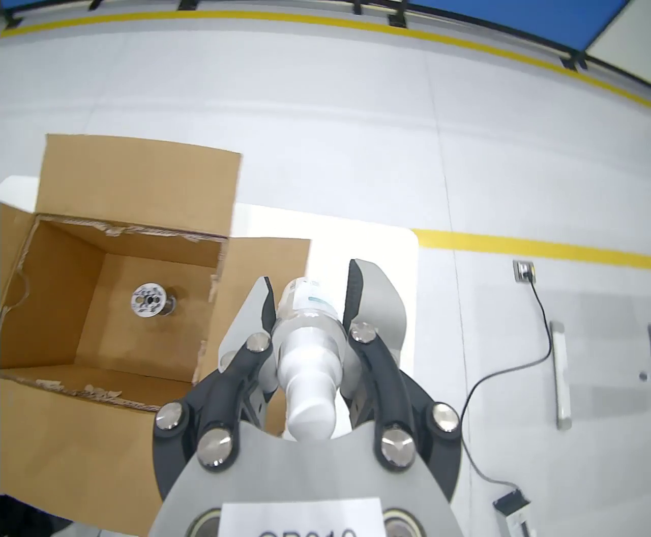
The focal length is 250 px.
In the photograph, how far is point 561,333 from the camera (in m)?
1.06

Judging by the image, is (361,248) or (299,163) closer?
(361,248)

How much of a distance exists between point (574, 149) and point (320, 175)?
171.9cm

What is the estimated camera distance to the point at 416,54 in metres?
1.56

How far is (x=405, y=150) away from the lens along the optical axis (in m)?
1.33

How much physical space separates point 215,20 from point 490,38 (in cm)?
199.5

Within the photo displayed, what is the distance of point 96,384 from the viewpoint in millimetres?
331

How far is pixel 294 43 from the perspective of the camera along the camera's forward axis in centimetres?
151.7

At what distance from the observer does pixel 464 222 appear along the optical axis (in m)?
1.22

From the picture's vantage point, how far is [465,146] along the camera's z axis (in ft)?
4.49

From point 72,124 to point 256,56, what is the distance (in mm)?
1109

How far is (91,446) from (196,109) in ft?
5.08

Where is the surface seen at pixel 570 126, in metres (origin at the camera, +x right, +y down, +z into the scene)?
(1.734, -0.965, 1.503)

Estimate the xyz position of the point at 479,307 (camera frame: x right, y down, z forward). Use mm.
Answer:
(734, 190, 1091)

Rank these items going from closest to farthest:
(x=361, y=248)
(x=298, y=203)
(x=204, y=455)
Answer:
(x=204, y=455) < (x=361, y=248) < (x=298, y=203)

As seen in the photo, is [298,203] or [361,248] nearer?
[361,248]

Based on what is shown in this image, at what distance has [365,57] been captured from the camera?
1.52 meters

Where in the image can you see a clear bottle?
(305, 326)
